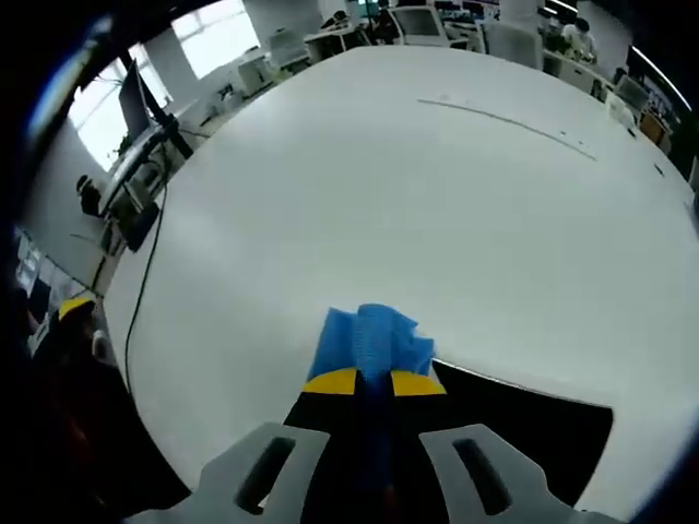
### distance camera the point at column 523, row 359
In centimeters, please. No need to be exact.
12cm.

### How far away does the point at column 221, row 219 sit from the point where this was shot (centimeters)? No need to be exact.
23cm.

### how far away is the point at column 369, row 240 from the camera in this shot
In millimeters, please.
Around 177mm.

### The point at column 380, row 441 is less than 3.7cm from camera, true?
no

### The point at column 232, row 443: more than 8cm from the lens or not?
yes

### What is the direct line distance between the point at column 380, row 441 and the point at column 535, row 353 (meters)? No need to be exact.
roughly 0.11m

